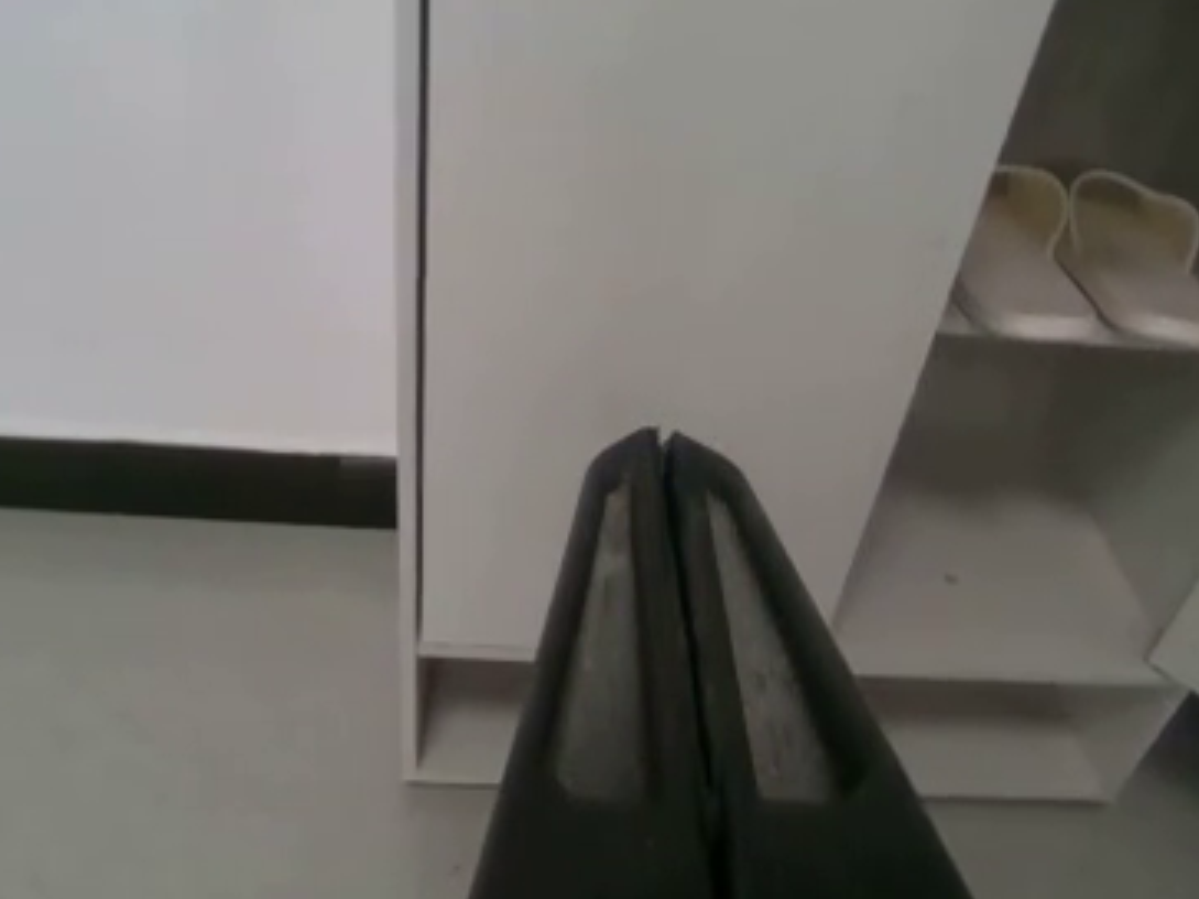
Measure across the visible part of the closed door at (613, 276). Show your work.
Real size ≈ 21.4 cm
Opposite edges: (420, 265), (944, 295)
Size in pixels = √((944 - 420)² + (295 - 265)²) = 525 px
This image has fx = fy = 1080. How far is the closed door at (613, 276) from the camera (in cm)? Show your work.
Depth = focal length · real size / size in pixels = 1080 · 21.4 / 525 = 44.0 cm
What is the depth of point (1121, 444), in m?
0.703
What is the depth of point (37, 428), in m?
0.755
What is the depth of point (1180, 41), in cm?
62.3
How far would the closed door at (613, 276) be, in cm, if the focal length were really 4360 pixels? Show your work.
Depth = focal length · real size / size in pixels = 4360 · 21.4 / 525 = 177.7 cm
